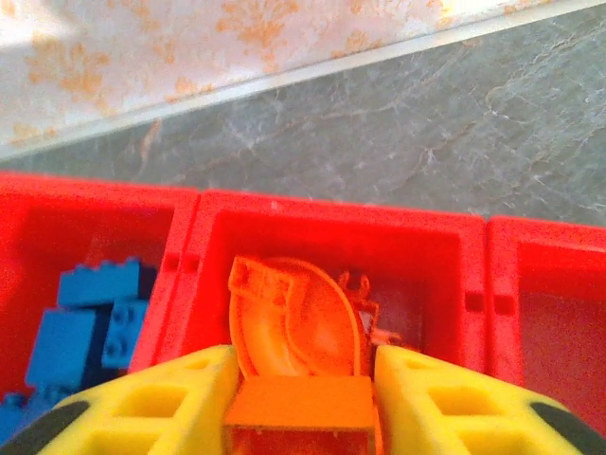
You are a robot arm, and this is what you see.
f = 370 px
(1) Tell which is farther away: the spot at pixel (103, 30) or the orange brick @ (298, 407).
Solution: The spot at pixel (103, 30).
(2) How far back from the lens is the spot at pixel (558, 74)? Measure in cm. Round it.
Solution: That's 25 cm.
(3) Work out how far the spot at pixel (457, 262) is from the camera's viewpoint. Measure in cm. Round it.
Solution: The depth is 15 cm.
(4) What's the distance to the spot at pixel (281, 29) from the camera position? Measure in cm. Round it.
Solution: Looks like 27 cm.
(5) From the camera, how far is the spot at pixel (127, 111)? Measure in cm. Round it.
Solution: The camera is 30 cm from the spot at pixel (127, 111).
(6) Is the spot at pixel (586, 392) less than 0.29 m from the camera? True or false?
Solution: true
